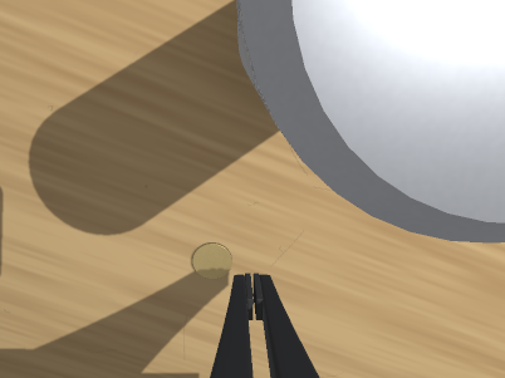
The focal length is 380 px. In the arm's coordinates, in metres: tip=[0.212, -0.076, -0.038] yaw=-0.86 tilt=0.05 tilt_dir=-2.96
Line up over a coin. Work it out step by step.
Coin: pixel (212, 260)
Going straight down, the gripper lands at: (249, 250)
Offset right in the picture: about -0.017 m
Offset up in the picture: about -0.005 m
Picture right, in the arm's axes = (cos(yaw), sin(yaw)) = (cos(-0.86), sin(-0.86)) = (0.652, -0.758)
Picture up, in the arm's axes = (-sin(yaw), cos(yaw)) = (0.758, 0.652)
Move = offset right * picture right + offset up * picture up = -0.017 * (0.652, -0.758) + (-0.005) * (0.758, 0.652) = (-0.015, 0.010) m
New position = tip + move = (0.212, -0.076) + (-0.015, 0.010) = (0.197, -0.066) m
Distance to move = sqrt((-0.015)^2 + 0.010^2) = 0.018 m
Lined up to begin with (within 0.02 m)? 0.018 < 0.02, so yes
